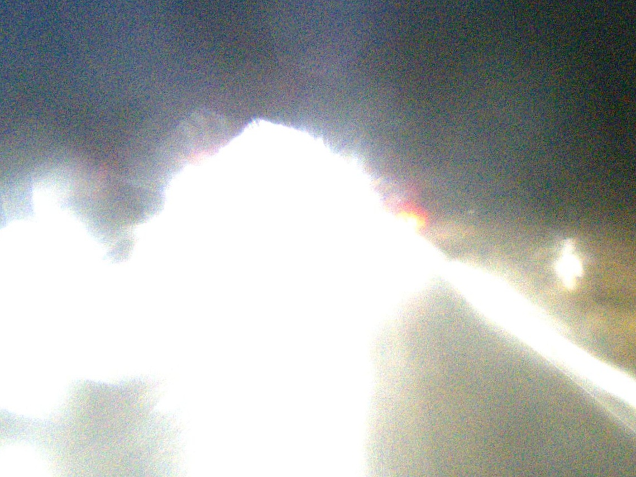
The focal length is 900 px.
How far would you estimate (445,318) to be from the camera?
12.2 meters

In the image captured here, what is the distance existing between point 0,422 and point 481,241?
937 inches

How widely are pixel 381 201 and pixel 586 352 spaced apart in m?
18.0

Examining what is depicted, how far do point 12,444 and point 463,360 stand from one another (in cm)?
446

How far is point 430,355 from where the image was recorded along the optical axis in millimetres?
9316

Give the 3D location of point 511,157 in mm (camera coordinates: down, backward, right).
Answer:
(-3687, -42686, 9295)

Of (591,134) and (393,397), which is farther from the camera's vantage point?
(591,134)

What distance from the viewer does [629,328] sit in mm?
9066

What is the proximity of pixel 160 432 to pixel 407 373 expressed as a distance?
102 inches

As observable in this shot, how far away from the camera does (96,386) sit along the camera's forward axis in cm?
817

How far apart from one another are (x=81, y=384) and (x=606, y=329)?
209 inches

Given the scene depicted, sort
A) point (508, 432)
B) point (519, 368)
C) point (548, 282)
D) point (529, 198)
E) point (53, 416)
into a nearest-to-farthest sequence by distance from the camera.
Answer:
point (508, 432) < point (53, 416) < point (519, 368) < point (548, 282) < point (529, 198)

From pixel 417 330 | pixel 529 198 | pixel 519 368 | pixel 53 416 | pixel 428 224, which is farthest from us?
pixel 529 198

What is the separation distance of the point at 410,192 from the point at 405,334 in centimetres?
1681

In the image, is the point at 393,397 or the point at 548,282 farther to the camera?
the point at 548,282

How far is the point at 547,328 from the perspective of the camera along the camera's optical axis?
36.3 ft

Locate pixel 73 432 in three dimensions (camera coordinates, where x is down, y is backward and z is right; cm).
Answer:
(126, -637, -166)

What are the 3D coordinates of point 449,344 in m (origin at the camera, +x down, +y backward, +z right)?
(1.10, -9.75, 1.43)

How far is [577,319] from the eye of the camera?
34.5ft

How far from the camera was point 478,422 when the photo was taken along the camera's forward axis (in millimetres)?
6457

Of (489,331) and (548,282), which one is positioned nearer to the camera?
(489,331)

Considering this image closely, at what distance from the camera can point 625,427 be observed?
6.49 metres

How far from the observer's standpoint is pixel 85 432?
6.10m
